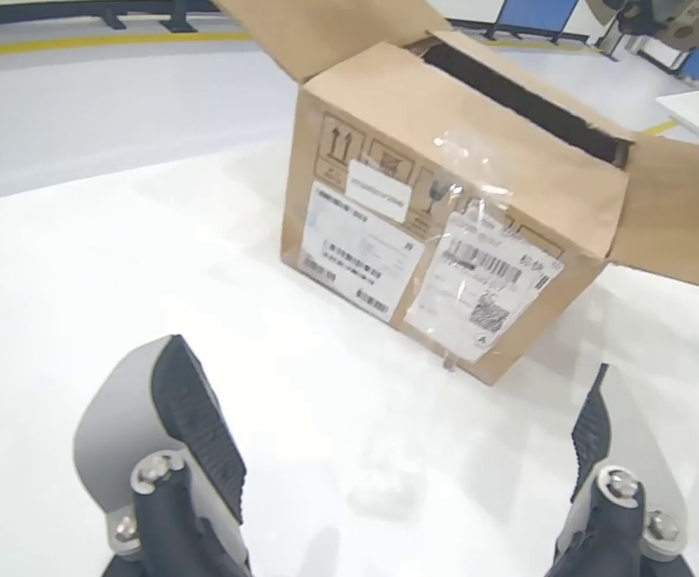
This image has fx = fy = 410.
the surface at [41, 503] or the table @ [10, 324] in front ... surface at [41, 503]
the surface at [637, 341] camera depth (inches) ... 17.7
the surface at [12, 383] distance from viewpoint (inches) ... 10.9
